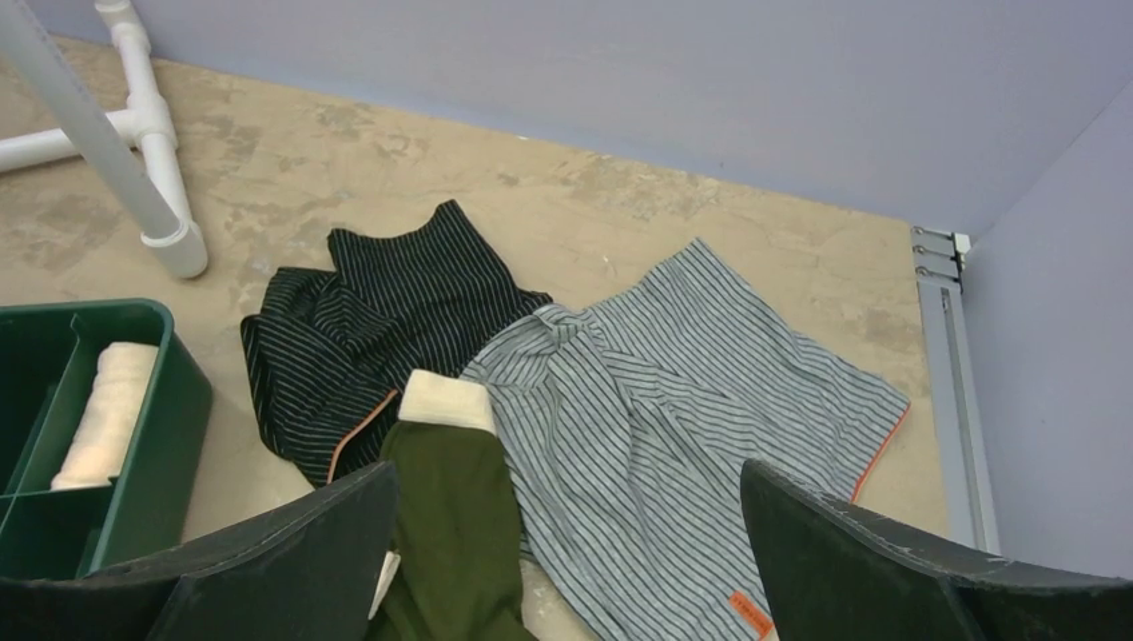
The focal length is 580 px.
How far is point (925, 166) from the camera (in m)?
0.547
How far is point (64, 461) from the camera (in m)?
0.340
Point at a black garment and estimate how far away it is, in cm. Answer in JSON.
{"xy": [380, 319], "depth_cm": 44.5}
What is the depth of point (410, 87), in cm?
62.3
